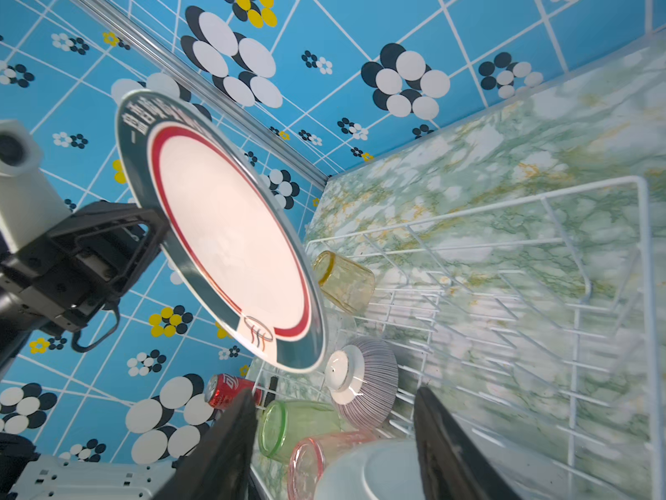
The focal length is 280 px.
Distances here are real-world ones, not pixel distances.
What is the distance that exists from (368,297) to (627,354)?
0.304m

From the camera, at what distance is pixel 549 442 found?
0.249m

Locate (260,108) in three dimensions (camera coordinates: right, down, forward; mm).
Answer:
(-206, -382, 791)

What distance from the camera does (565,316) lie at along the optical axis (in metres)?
0.277

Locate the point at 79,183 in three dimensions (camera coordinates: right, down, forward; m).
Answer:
(-0.601, -0.148, 0.657)

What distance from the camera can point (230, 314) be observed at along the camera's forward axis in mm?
236

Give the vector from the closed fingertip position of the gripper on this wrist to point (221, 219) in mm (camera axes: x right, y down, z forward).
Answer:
(-73, -67, 89)

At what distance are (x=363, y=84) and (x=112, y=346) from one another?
2.719ft

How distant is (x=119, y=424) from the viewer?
2.291ft

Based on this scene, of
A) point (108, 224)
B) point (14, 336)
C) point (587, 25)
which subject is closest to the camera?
point (108, 224)

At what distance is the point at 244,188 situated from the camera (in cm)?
14.5

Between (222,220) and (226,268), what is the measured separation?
4.5 cm

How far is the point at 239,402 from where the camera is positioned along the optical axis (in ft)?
0.278

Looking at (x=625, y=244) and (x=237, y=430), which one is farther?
(x=625, y=244)

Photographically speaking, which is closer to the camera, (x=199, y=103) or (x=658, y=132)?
(x=658, y=132)

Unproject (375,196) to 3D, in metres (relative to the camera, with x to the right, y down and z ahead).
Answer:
(0.102, -0.120, 0.653)

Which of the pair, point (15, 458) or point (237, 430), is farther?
point (15, 458)

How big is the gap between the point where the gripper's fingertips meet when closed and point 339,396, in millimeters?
303

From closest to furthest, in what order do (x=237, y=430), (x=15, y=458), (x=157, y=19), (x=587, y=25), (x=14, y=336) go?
1. (x=237, y=430)
2. (x=14, y=336)
3. (x=587, y=25)
4. (x=15, y=458)
5. (x=157, y=19)

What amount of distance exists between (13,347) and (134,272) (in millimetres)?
152

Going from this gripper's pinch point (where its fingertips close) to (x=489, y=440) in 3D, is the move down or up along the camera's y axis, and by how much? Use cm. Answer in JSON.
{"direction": "down", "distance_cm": 13.1}

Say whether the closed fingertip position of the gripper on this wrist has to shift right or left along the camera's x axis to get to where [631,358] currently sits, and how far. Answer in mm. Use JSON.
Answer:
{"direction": "right", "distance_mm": 247}

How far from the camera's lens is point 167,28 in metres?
0.663

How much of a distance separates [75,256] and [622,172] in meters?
0.514

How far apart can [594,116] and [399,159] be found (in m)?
0.348

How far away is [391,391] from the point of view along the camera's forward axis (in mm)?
354

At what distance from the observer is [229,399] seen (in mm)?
609
